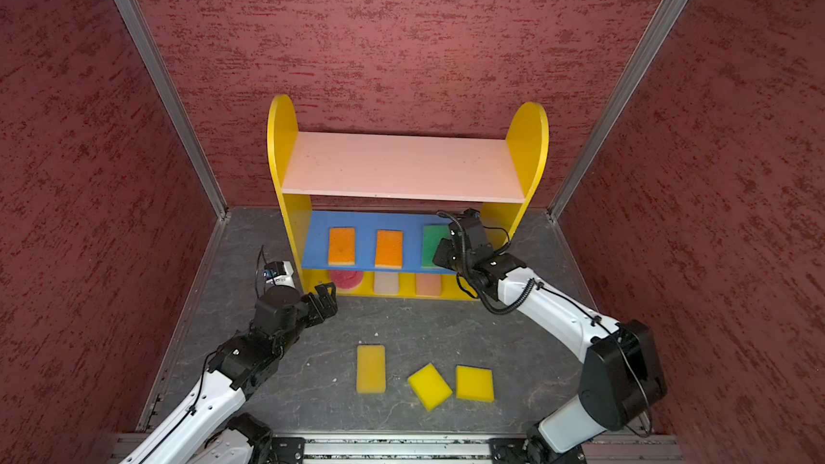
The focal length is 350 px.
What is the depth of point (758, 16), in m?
0.617
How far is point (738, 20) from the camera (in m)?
0.653
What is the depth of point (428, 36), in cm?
82.9
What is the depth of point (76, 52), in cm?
66.0
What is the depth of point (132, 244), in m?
0.813
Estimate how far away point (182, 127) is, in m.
0.996
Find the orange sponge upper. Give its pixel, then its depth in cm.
(342, 241), 93.9 cm
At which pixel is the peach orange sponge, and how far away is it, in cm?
(426, 284), 100.1 cm
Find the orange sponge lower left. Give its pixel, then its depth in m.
(388, 243), 0.937 m
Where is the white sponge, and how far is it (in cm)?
(385, 283), 99.6 cm
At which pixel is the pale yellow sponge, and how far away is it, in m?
(371, 361), 0.879 m
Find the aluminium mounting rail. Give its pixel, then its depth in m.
(327, 458), 0.763 m
